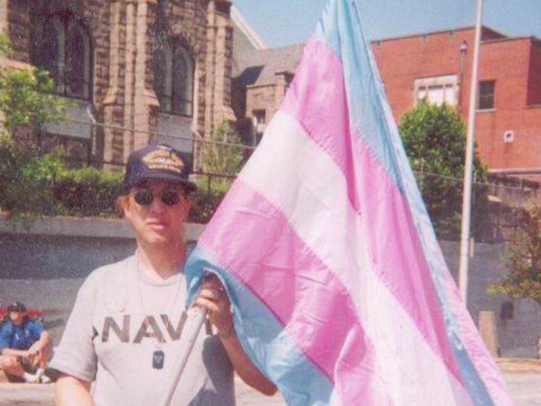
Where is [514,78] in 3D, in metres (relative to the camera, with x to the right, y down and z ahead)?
(11.12, -5.68, 42.56)

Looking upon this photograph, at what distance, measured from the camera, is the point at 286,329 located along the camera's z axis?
10.5 ft

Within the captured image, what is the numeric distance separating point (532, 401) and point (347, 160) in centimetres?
1232

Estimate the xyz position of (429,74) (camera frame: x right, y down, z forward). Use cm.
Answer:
(779, -626, 4561)

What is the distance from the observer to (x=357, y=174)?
3470mm

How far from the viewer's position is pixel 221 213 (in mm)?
3265

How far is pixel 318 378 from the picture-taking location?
10.5 ft

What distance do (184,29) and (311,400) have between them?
3055 centimetres

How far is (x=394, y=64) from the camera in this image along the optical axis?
4680 cm

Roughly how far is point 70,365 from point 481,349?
1.53 metres

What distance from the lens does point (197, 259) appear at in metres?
3.10

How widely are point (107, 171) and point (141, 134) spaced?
4984 mm

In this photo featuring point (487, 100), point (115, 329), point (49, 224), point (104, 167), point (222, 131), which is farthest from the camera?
point (487, 100)

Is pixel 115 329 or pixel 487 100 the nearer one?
pixel 115 329

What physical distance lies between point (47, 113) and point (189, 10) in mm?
17901

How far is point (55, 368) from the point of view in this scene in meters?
3.06

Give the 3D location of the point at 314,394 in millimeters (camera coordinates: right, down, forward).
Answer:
(149, 653, 3184)

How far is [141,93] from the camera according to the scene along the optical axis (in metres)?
30.1

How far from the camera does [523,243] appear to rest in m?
25.6

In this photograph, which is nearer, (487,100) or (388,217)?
(388,217)

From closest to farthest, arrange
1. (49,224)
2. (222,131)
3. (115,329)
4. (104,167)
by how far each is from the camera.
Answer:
1. (115,329)
2. (49,224)
3. (104,167)
4. (222,131)

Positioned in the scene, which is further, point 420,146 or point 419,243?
point 420,146

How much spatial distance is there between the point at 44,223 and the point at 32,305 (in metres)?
1.60
